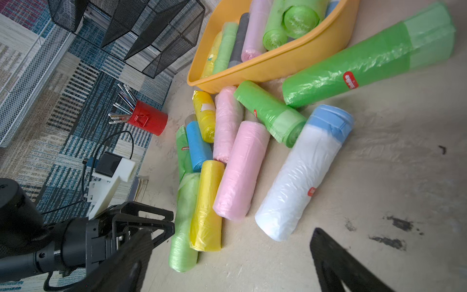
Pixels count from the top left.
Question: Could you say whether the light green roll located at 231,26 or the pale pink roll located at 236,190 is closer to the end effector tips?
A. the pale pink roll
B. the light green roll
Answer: A. the pale pink roll

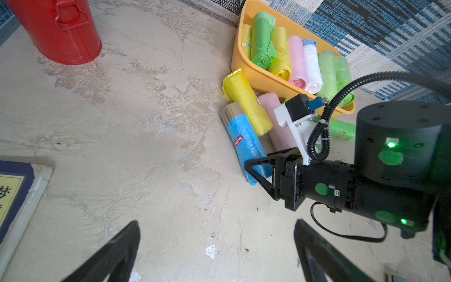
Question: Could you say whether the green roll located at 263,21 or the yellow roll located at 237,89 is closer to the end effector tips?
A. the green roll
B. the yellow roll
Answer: B. the yellow roll

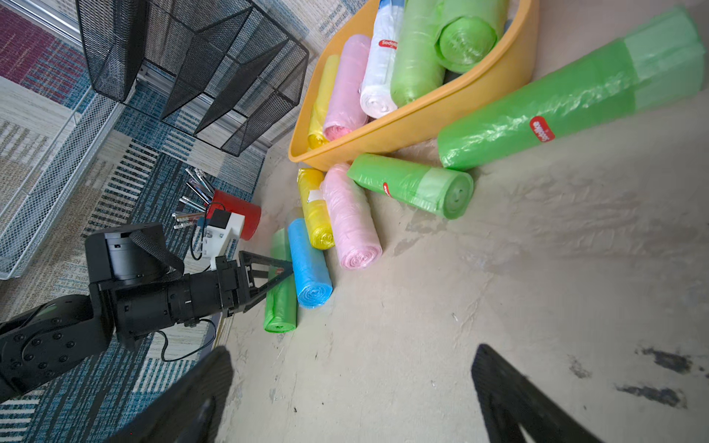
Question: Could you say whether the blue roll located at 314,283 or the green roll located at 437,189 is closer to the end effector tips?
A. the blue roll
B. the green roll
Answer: B. the green roll

